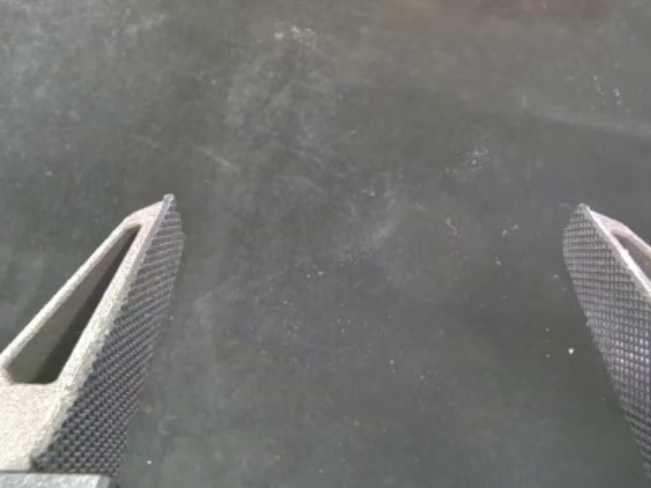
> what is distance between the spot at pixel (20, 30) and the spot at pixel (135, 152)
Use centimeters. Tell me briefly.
12.2cm
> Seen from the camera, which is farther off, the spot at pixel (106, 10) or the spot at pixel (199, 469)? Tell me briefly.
the spot at pixel (106, 10)
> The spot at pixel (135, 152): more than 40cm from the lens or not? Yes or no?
No
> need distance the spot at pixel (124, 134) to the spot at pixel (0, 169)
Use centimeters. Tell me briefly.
About 7.5cm.
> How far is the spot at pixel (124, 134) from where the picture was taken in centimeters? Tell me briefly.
Roughly 33.2cm from the viewpoint.
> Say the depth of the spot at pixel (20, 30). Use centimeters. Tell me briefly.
Roughly 35.1cm from the viewpoint.
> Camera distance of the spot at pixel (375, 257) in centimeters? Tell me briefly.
About 31.8cm.
